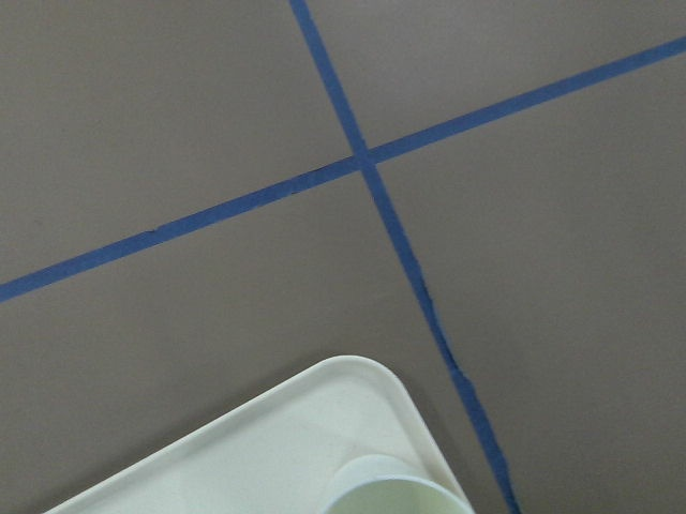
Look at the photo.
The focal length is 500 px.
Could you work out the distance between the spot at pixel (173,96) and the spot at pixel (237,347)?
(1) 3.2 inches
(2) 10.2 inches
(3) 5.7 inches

(3) 5.7 inches

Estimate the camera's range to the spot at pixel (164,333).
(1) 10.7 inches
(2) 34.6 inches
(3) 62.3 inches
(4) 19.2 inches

(1) 10.7 inches

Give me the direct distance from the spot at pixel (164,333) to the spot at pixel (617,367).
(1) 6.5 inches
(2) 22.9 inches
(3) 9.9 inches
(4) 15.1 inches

(3) 9.9 inches

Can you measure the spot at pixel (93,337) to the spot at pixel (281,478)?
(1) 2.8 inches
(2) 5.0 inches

(2) 5.0 inches

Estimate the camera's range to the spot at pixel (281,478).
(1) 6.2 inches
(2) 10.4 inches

(2) 10.4 inches

